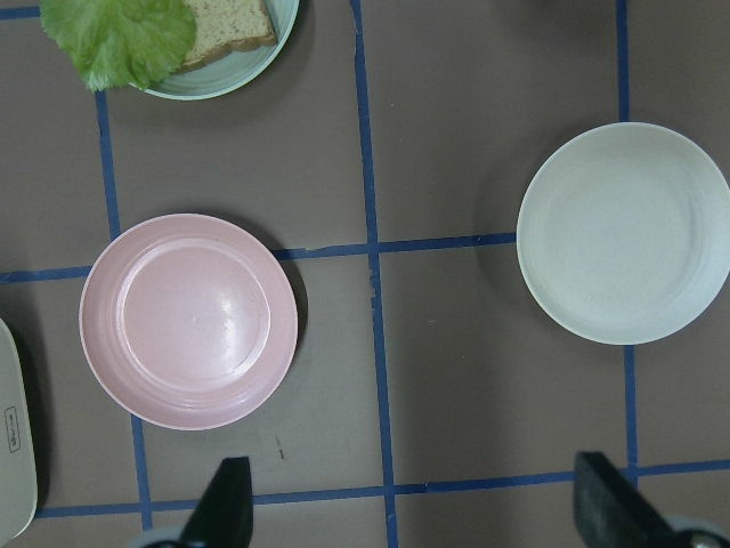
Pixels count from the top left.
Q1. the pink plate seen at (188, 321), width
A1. It measures about 205 millimetres.

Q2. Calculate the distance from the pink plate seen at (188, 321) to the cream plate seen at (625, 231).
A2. About 430 millimetres.

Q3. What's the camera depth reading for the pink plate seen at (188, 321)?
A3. 516 millimetres or so.

